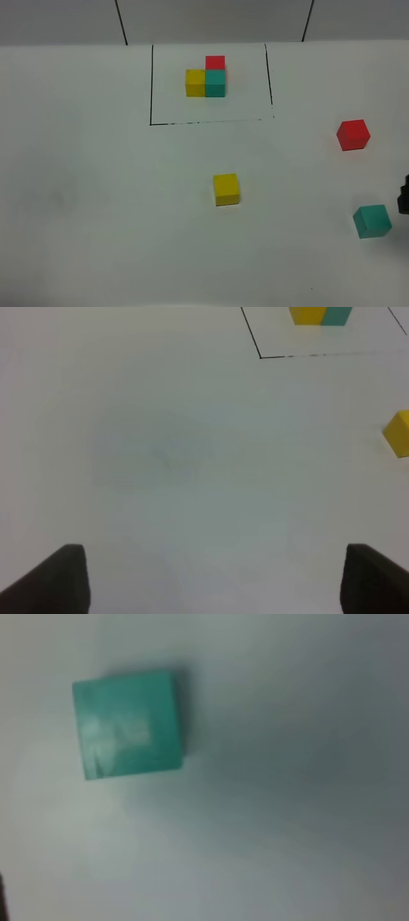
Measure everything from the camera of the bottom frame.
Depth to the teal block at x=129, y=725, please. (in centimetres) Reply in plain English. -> The teal block at x=129, y=725 has a depth from the camera of 22.6 centimetres.
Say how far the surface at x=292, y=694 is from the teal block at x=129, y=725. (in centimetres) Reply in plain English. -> Measured point to point, the surface at x=292, y=694 and the teal block at x=129, y=725 are 7.8 centimetres apart.
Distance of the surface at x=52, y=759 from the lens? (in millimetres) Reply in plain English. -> The range from the camera to the surface at x=52, y=759 is 259 millimetres.
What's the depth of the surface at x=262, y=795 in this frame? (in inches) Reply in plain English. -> Looking through the camera, the surface at x=262, y=795 is about 10.2 inches away.
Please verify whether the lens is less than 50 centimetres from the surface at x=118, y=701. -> yes
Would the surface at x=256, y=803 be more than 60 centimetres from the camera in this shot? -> no
